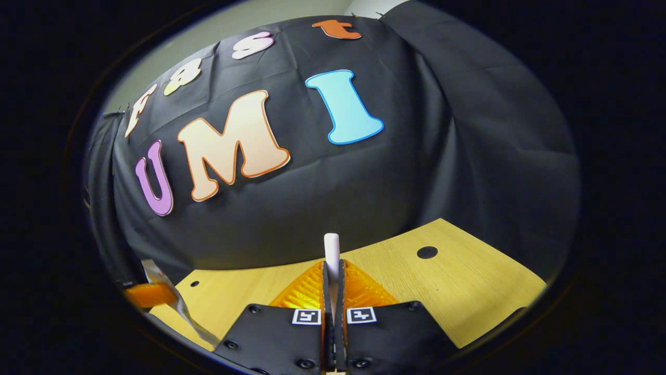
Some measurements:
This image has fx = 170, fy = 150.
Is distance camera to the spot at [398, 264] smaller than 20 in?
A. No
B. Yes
B
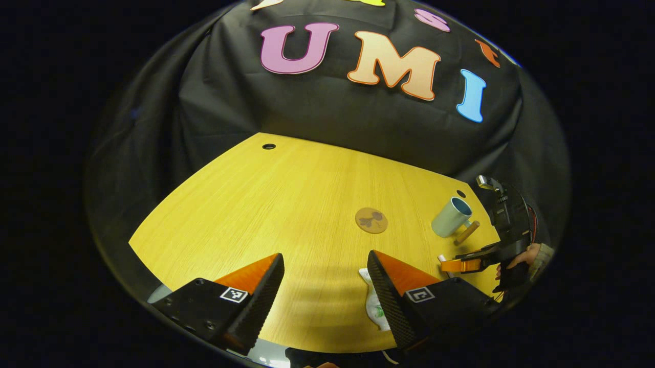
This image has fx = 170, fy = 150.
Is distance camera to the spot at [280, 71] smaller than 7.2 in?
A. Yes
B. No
B
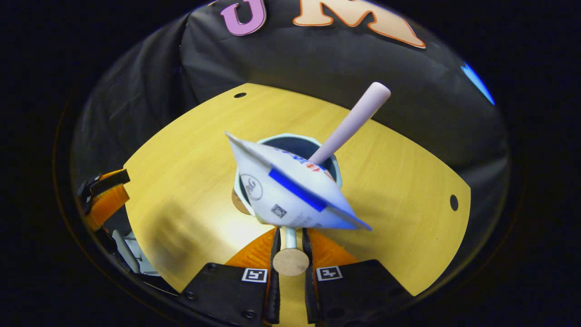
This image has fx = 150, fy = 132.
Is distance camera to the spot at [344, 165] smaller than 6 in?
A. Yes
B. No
B
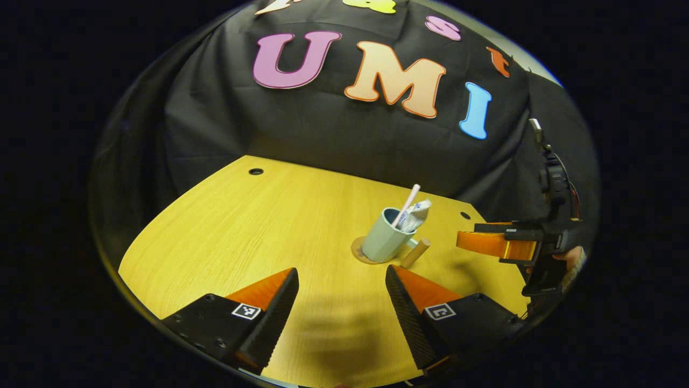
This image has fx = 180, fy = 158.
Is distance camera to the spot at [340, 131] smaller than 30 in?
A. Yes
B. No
A
